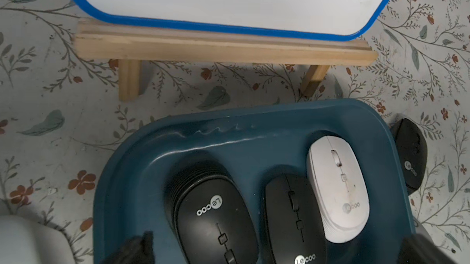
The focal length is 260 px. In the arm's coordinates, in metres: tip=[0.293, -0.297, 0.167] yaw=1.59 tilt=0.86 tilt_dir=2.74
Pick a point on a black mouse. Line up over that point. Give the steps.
Black mouse: pixel (214, 227)
Going straight down, the gripper lands at: (204, 214)
Gap right in the image ≈ 0.009 m
Gap up in the image ≈ -0.010 m
Image right, in the arm's axes = (cos(yaw), sin(yaw)) = (cos(1.59), sin(1.59)) = (-0.019, 1.000)
Image up, in the arm's axes = (-sin(yaw), cos(yaw)) = (-1.000, -0.019)
Move = gap right × image right + gap up × image up = 0.009 × (-0.019, 1.000) + (-0.010) × (-1.000, -0.019) = (0.010, 0.009) m
New position = tip + move = (0.293, -0.297) + (0.010, 0.009) = (0.303, -0.288) m
Length of the move = √(0.010² + 0.009²) = 0.013 m
Lined up to begin with (within 0.02 m)? 0.013 < 0.02, so yes
